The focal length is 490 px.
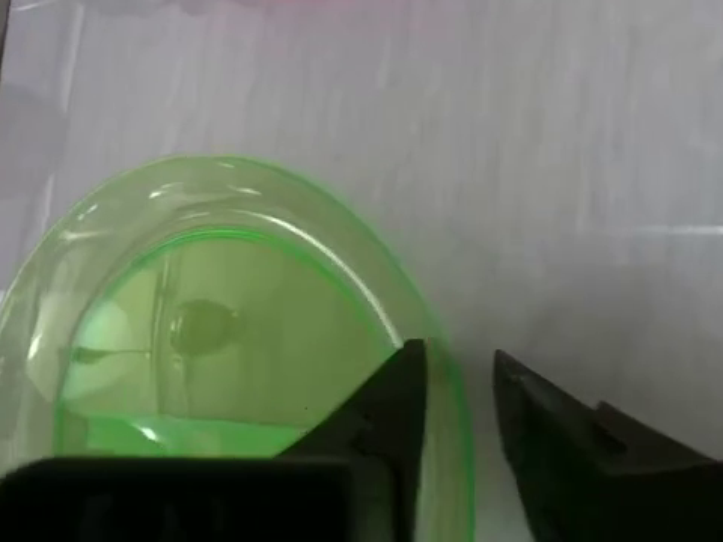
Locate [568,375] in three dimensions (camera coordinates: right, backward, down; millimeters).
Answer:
(45, -103, 23)

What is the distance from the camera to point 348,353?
0.122 metres

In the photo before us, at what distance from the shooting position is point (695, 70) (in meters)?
0.096

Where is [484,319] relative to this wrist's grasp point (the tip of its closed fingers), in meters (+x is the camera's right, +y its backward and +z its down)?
(0.008, -0.005, -0.007)

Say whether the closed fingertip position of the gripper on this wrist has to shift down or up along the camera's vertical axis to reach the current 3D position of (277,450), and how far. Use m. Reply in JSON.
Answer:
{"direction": "down", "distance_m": 0.028}

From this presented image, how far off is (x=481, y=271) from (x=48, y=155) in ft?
0.572

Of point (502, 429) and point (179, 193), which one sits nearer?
point (502, 429)

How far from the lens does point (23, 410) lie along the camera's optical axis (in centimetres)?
17.5

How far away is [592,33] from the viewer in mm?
107

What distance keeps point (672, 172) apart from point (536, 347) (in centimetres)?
4.7

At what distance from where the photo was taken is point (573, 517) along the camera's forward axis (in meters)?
0.062

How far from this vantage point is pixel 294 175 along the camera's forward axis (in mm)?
138

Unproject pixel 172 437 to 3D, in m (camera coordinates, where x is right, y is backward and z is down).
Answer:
(-0.054, -0.145, 0.048)

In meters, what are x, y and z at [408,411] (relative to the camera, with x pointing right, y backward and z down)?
(0.007, -0.072, 0.021)

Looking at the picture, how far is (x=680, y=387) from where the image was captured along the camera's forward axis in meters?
0.093

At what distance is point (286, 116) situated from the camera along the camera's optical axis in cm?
14.6

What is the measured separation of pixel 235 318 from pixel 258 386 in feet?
0.065

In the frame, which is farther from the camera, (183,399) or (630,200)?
(183,399)

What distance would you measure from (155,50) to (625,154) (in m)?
0.155

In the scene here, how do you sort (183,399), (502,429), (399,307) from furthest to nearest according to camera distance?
(183,399) > (399,307) > (502,429)

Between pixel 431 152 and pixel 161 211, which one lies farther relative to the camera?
pixel 161 211

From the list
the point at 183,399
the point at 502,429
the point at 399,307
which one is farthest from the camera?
the point at 183,399

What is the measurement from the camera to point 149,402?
5.81 inches

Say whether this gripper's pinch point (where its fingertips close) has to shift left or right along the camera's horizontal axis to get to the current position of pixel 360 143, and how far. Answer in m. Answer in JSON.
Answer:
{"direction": "left", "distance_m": 0.021}

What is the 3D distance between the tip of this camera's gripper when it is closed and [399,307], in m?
0.019

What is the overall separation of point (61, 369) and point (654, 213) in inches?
7.14

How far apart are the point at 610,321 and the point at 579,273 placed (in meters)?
0.012
